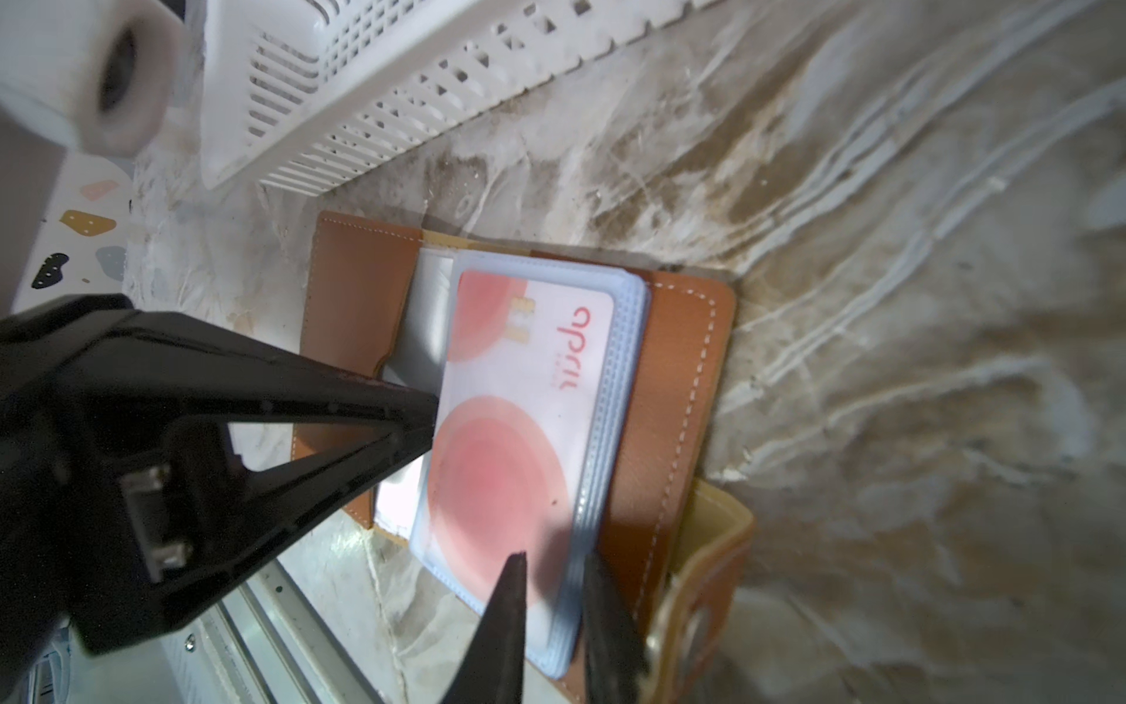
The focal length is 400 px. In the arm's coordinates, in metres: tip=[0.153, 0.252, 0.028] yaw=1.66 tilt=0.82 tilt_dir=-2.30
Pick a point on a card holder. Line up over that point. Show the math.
Card holder: pixel (675, 391)
Spot straight below the gripper: (556, 570)
Offset right in the image ≈ 0.029 m
Offset up in the image ≈ 0.041 m
Image right, in the arm's axes = (cos(yaw), sin(yaw)) = (cos(1.66), sin(1.66)) = (-0.089, 0.996)
Image up, in the arm's axes = (-sin(yaw), cos(yaw)) = (-0.996, -0.089)
Move = offset right × image right + offset up × image up = 0.029 × (-0.089, 0.996) + 0.041 × (-0.996, -0.089) = (-0.043, 0.025) m
Target = tip + move = (0.153, 0.252) + (-0.043, 0.025) = (0.110, 0.277) m
Length of the move = √((-0.043)² + 0.025²) = 0.050 m
Lined up before moving (within 0.02 m)? 0.050 ≥ 0.02, so no
